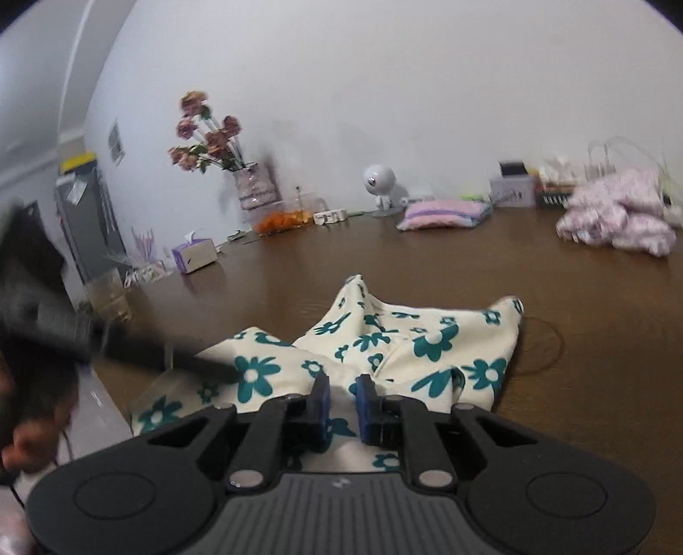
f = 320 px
Q: Order the surface at (x=362, y=194) and the surface at (x=368, y=285) by distance to the camera: which is closest?
A: the surface at (x=368, y=285)
Q: What distance is there between the surface at (x=475, y=149) and the surface at (x=560, y=424)? (in centimetres)
A: approx. 72.3 centimeters
Q: Estimate how far the surface at (x=313, y=504) lies from the surface at (x=368, y=285) in the physical scene. (in centimetres)
A: approx. 34.8 centimeters
Q: Quick one: the surface at (x=454, y=216) or the surface at (x=369, y=150), which is farther out from the camera?
A: the surface at (x=369, y=150)
Q: depth check: the surface at (x=313, y=504) beyond the surface at (x=475, y=149)? Reply YES or NO.
A: NO
